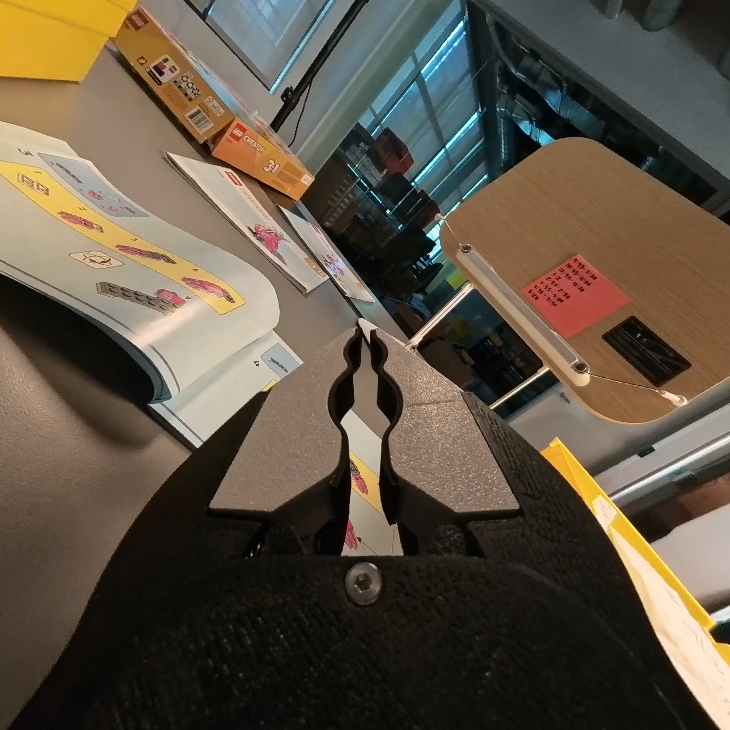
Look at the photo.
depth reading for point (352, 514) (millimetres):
193
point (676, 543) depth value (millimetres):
3446
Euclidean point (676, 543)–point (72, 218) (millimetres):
5187
